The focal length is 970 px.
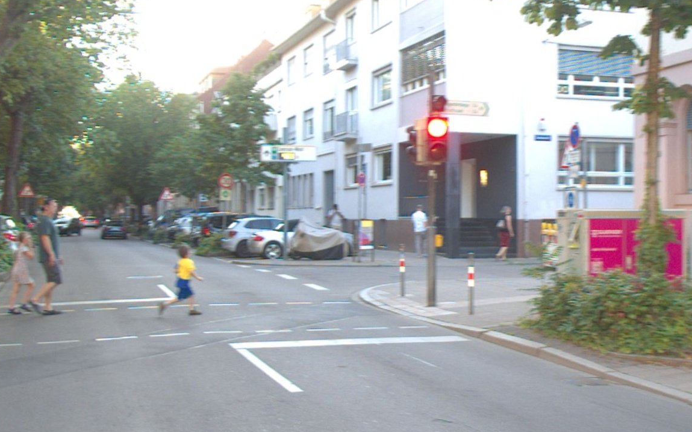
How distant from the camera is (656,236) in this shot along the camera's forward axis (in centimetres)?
1158

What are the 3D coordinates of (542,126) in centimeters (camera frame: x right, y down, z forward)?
(677, -296, 3307)

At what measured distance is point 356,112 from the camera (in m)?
43.5

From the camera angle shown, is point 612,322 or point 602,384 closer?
point 602,384

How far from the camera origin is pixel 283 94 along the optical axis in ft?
190

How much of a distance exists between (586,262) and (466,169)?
80.3ft

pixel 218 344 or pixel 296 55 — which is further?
pixel 296 55

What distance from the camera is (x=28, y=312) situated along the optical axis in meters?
16.7

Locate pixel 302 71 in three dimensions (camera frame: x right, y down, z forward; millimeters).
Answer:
(-2328, -7499, 53527)

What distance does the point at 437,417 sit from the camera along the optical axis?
25.7 ft

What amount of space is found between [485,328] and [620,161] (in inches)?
892

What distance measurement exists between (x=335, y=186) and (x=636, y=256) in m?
34.6

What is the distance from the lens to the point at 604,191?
33.7 metres

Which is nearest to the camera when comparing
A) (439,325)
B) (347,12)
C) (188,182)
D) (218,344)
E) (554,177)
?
(218,344)

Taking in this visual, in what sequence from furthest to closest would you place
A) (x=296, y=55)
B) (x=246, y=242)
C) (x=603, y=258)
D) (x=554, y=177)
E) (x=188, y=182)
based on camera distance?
1. (x=296, y=55)
2. (x=188, y=182)
3. (x=246, y=242)
4. (x=554, y=177)
5. (x=603, y=258)

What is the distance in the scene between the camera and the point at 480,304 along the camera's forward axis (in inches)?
663

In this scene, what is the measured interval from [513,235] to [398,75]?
9199mm

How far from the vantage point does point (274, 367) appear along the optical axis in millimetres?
10369

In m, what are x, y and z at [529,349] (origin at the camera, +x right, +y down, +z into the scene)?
(2.23, 1.55, 11.72)

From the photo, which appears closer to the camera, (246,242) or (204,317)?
(204,317)

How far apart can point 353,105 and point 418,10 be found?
9449 mm

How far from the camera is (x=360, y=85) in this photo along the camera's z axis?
140 feet

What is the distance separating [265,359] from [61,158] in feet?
158
